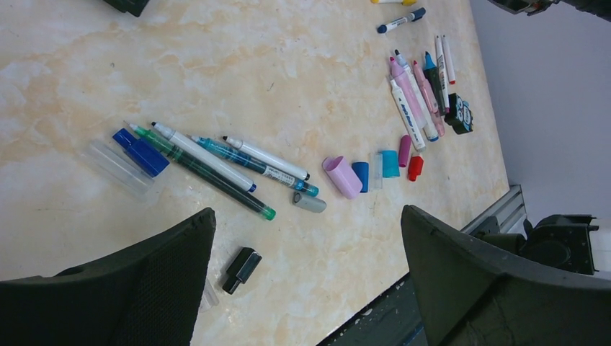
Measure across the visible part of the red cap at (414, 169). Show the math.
Physical span ≈ 3.5 cm
Edges: (412, 181), (418, 156)
Apparent span = sqrt((418 - 412)^2 + (181 - 156)^2) = 26 px
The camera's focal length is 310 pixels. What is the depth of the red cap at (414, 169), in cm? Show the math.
Depth = focal length * physical span / apparent span = 310 * 3.5 / 26 = 41.7 cm
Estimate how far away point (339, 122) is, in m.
0.328
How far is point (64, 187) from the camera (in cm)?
16.9
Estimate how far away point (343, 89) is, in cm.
34.0
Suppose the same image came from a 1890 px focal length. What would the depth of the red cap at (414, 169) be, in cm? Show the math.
Depth = focal length * physical span / apparent span = 1890 * 3.5 / 26 = 254.4 cm
